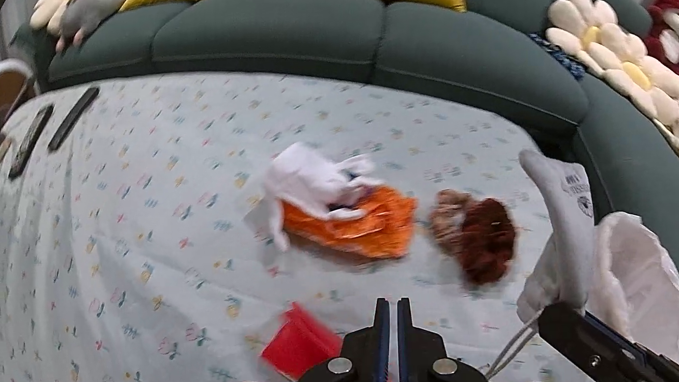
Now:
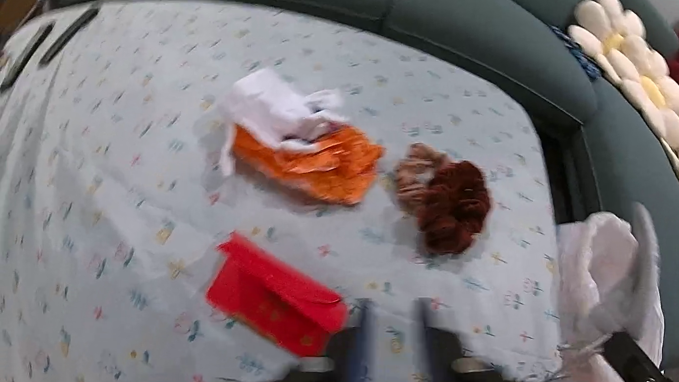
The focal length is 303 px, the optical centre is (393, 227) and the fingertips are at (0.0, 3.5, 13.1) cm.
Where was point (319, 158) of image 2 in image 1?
[365, 222]
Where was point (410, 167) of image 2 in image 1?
[443, 213]
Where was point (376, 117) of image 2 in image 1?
[402, 171]
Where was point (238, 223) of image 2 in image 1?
[302, 291]
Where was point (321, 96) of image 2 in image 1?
[352, 162]
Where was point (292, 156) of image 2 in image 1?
[341, 224]
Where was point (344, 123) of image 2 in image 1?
[380, 185]
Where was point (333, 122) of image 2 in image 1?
[369, 186]
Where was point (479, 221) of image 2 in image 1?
[509, 249]
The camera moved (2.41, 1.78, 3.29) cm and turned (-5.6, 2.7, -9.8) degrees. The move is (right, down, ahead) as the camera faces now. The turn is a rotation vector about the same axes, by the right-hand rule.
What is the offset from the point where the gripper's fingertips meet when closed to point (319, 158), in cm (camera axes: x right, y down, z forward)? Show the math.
Match in image 1: (365, 222)
Lens distortion: too large to triangulate
Depth ≈ 21.9 cm
Right of the camera ≈ -5.6 cm
Down from the camera ≈ -5.2 cm
From the fingertips = (right, down, depth) - fingertips = (-5.6, -5.2, 21.9) - (0.0, 3.5, 13.1) = (-5.6, -8.7, 8.8) cm
Between the fingers? no
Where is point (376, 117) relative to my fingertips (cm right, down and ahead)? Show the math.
Match in image 1: (402, 171)
Lens distortion: too large to triangulate
Depth ≈ 29.6 cm
Right of the camera ≈ -1.7 cm
Down from the camera ≈ -11.2 cm
From the fingertips = (right, down, depth) - fingertips = (-1.7, -11.2, 29.6) - (0.0, 3.5, 13.1) = (-1.7, -14.7, 16.5) cm
Between the fingers? no
